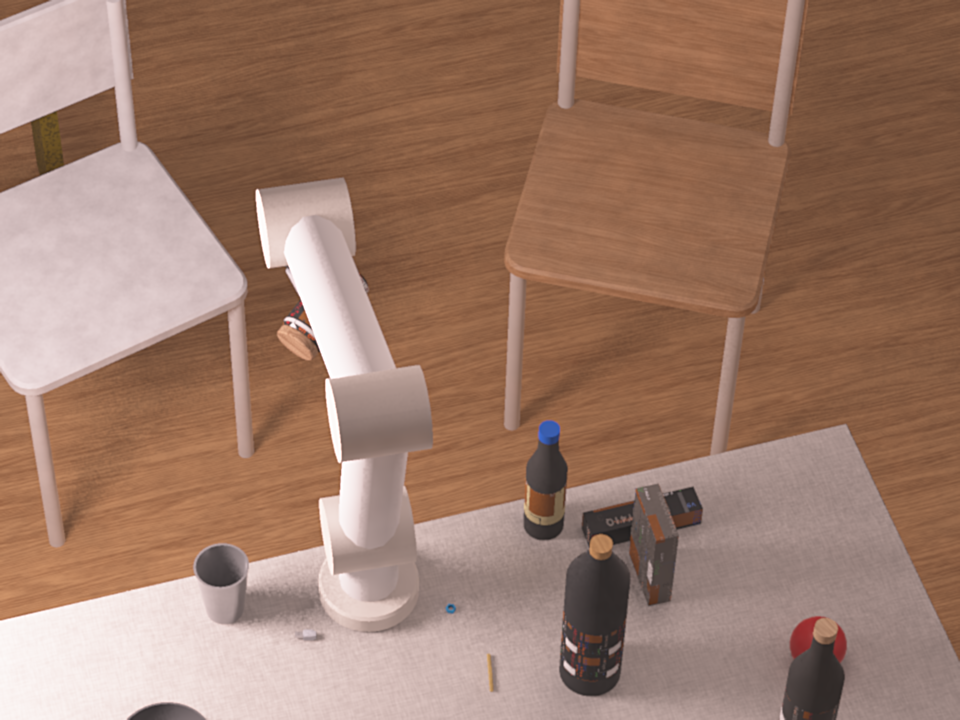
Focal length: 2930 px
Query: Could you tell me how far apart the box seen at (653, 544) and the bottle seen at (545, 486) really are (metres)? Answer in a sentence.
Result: From the box seen at (653, 544) to the bottle seen at (545, 486) it is 0.18 m.
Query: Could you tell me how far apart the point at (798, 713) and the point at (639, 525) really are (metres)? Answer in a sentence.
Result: From the point at (798, 713) to the point at (639, 525) it is 0.39 m.
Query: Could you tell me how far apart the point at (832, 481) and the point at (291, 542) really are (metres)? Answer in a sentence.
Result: From the point at (832, 481) to the point at (291, 542) it is 1.18 m.
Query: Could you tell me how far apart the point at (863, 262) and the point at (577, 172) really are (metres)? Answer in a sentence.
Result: From the point at (863, 262) to the point at (577, 172) it is 0.76 m.
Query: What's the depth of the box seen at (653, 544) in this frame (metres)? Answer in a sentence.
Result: The distance between the lens and the box seen at (653, 544) is 4.12 m.
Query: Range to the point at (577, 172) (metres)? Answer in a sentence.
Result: The point at (577, 172) sits 5.12 m from the camera.
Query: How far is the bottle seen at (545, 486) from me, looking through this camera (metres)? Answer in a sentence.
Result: The depth at the bottle seen at (545, 486) is 4.19 m.
